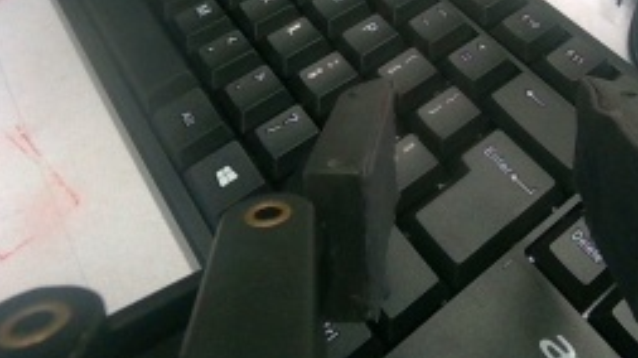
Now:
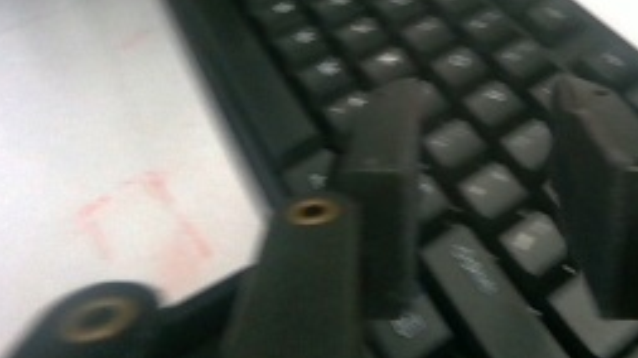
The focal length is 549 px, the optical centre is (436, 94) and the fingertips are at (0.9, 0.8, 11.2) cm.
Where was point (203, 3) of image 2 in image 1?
out of view
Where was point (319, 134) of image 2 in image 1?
[189, 74]
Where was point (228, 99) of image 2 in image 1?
[98, 47]
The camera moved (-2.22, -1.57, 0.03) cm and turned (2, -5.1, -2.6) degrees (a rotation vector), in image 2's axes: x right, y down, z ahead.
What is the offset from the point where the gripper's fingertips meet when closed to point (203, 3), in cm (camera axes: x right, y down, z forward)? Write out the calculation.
In image 1: out of view, so can't triangulate
Estimated depth ≈ 21.4 cm
Right of the camera = (x − centre x) × depth / focal length = (203 − 436) × 21.4 / 549 = -9.1 cm
Down from the camera = (y − centre y) × depth / focal length = (3 − 94) × 21.4 / 549 = -3.5 cm
From the fingertips = (right, down, depth) − fingertips = (-9.1, -3.5, 21.4) − (0.9, 0.8, 11.2) = (-10.0, -4.3, 10.2) cm
Is that point where the fingertips would close? no
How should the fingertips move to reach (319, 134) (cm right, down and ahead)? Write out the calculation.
In image 1: (189, 74)
Lens distortion: small
Corrected for the turn = (189, 74) rotated by (-2, 5.1, 2.6) degrees = (247, 84)
Disparity in x = 247 − 319 = -72 px
Pixels from centre = 247 − 436 = -189 px
Depth = (focal length × move right − pixels from centre × move ahead) / disparity = (549 × (-2.22) − (-189) × 0.03) / (-72) = (-1218.78 − (-5.67)) / (-72) = -1213.11 / (-72) = 16.8 cm
Right of the camera = (x − centre x) × depth / focal length = (319 − 436) × 16.8 / 549 = -3.6 cm
Down from the camera = (y − centre y) × depth / focal length = (134 − 94) × 16.8 / 549 = 1.2 cm
From the fingertips = (right, down, depth) − fingertips = (-3.6, 1.2, 16.8) − (0.9, 0.8, 11.2) = (-4.5, 0.4, 5.6) cm
Is that point where the fingertips would close? no
